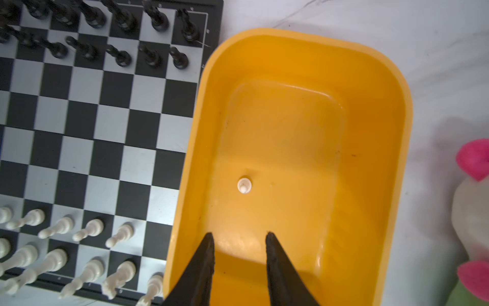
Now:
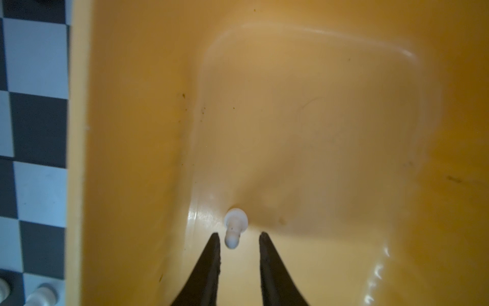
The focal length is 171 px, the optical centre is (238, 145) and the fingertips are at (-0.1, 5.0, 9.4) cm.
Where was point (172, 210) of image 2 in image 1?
[208, 176]
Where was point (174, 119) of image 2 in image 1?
[215, 124]
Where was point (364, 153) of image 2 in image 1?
[313, 146]
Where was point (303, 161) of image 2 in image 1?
[281, 150]
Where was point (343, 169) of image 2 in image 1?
[303, 154]
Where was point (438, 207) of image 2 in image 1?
[348, 171]
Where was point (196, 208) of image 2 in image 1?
[221, 177]
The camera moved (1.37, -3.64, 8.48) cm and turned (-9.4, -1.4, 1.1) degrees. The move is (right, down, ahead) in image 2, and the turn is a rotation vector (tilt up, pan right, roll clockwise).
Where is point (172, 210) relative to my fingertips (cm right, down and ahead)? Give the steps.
In image 1: (208, 176)
Lens distortion: small
Without the rotation = (208, 176) rotated by (9.4, 1.4, -1.1) degrees = (213, 148)
Disparity in y = 148 − 210 = -62 px
Pixels from centre = 148 − 145 = 3 px
Depth = (focal length × move down − pixels from centre × move ahead) ÷ disparity = (171 × (-3.64) − 3 × 8.48) ÷ (-62) = (-622.44 − 25.44) ÷ (-62) = -647.88 ÷ (-62) = 10.4 cm
Right of the camera ≈ -4.0 cm
Down from the camera ≈ 3.7 cm
Offset = (right, down, depth) − fingertips = (-4.0, 3.7, 10.4) − (-0.1, 5.0, 9.4) = (-3.9, -1.3, 1.0) cm
Between the fingers? no
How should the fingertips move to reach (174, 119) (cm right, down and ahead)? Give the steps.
In image 1: (215, 124)
Lens distortion: small
Without the rotation = (215, 124) rotated by (9.4, 1.4, -1.1) degrees = (218, 95)
Disparity in x = 218 − 174 = 44 px
Pixels from centre = 218 − 238 = -20 px
Depth = (focal length × move right − pixels from centre × move ahead) ÷ disparity = (171 × 1.37 − (-20) × 8.48) ÷ 44 = (234.27 − (-169.6)) ÷ 44 = 403.87 ÷ 44 = 9.2 cm
Right of the camera = (x − centre x) × depth ÷ focal length = (174 − 238) × 9.2 ÷ 171 = -3.4 cm
Down from the camera = (y − centre y) × depth ÷ focal length = (119 − 145) × 9.2 ÷ 171 = -1.4 cm
Offset = (right, down, depth) − fingertips = (-3.4, -1.4, 9.2) − (-0.1, 5.0, 9.4) = (-3.3, -6.4, -0.2) cm
Between the fingers? no
